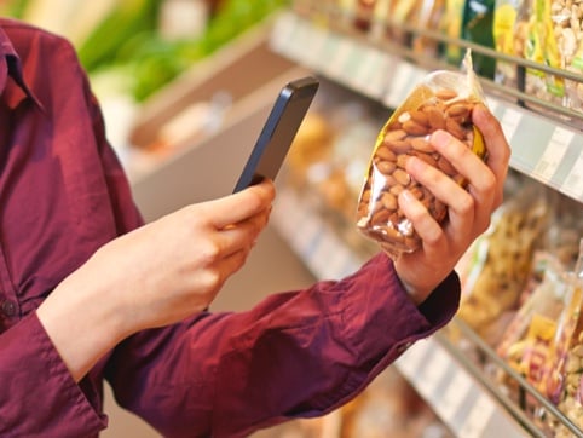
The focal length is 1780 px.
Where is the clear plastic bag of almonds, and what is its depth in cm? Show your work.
Pixel: (414, 142)
Endpoints: (375, 241), (467, 55)
Apparent span = √((467 - 375)² + (241 - 55)²) = 208 px
Physical span ≈ 15.7 cm
Depth = focal length × physical span / apparent span = 1780 × 15.7 / 208 = 134.4 cm
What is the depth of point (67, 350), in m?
1.35
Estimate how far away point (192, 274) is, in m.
1.30
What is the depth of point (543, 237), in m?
1.84
